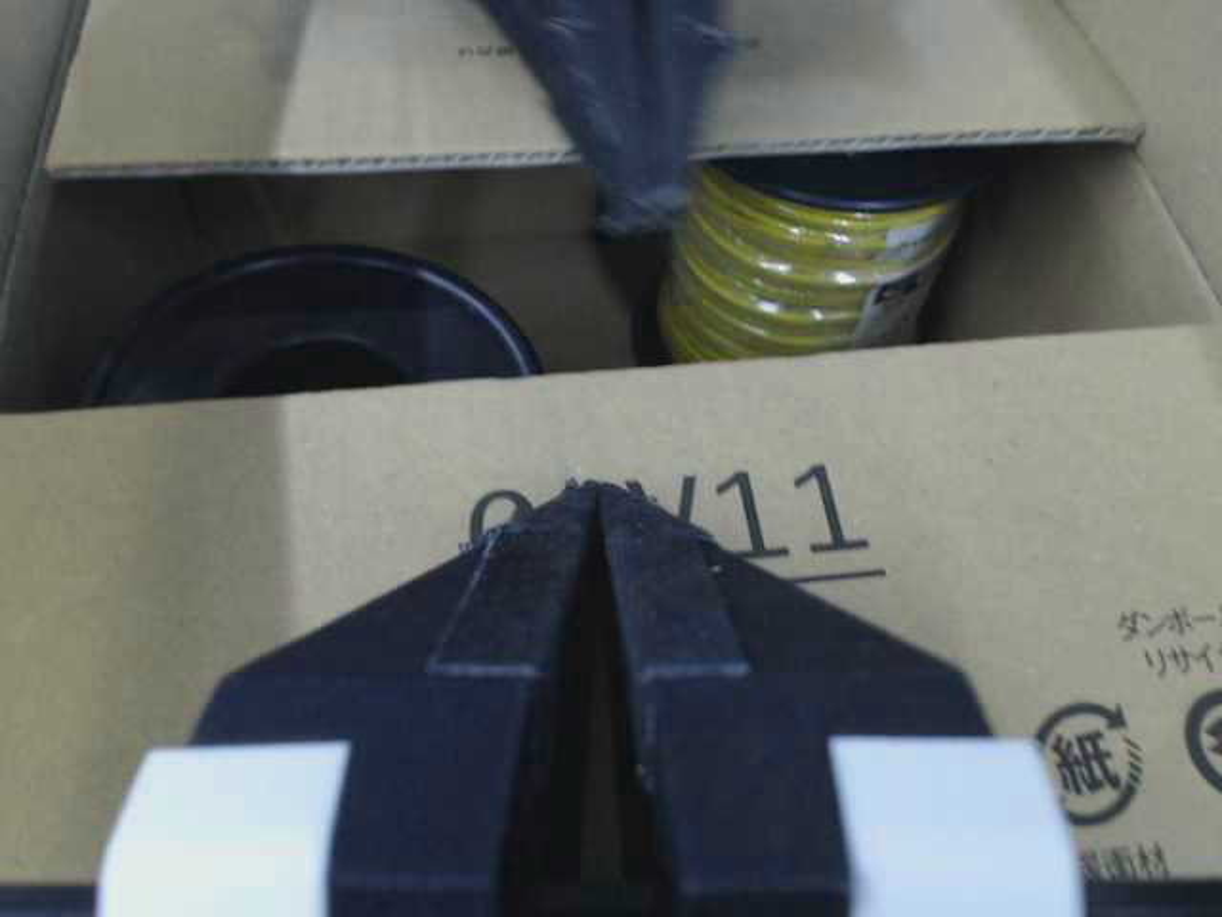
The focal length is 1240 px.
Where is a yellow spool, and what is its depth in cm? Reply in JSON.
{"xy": [774, 276], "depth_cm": 26.6}
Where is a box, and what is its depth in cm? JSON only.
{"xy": [1028, 486], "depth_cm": 16.9}
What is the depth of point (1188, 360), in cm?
18.4
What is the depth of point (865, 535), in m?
0.16
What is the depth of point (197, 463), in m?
0.17
